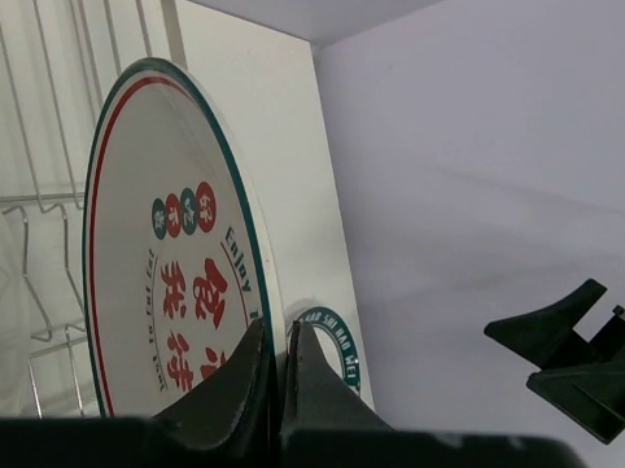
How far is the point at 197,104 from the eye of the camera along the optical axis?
152 millimetres

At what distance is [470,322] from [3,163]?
622 mm

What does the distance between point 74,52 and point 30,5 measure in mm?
43

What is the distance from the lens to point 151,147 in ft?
0.64

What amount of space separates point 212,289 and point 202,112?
0.201 ft

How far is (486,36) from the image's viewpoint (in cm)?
68.5

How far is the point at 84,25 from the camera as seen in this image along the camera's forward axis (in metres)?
0.44

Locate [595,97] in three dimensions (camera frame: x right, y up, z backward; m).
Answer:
(0.346, 0.166, -0.631)

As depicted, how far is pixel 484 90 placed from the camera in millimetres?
695

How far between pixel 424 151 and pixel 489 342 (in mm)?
295

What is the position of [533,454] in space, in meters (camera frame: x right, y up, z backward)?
(0.014, -0.014, -0.031)

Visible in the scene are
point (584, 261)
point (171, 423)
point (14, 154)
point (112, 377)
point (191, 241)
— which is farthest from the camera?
point (584, 261)

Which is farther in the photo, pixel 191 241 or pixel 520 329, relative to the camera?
pixel 520 329

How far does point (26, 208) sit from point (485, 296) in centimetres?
59.3

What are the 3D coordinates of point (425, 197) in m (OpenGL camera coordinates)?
(0.167, 0.052, -0.753)

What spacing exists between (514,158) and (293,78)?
0.32 m

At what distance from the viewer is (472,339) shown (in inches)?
29.38

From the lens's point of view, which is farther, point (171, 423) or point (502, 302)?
point (502, 302)

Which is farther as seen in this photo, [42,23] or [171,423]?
[42,23]

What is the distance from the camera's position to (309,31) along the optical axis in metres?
0.72

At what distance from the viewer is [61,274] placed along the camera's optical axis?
0.39m

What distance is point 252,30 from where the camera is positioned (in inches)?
25.38

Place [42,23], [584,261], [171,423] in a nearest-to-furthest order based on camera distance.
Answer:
1. [171,423]
2. [42,23]
3. [584,261]
